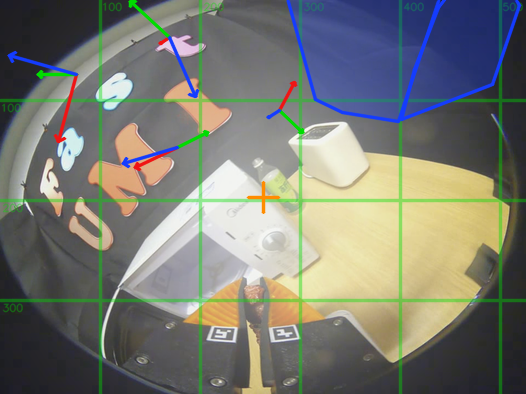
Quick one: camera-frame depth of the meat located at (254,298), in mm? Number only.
100
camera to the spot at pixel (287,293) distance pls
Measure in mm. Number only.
103
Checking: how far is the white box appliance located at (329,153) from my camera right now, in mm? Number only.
400
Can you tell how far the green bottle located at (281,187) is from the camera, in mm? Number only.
464
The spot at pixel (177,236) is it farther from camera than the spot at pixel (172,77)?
no
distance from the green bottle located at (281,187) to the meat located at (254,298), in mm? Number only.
382
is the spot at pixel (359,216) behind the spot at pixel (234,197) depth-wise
yes
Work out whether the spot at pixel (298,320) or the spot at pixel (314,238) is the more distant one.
spot at pixel (314,238)
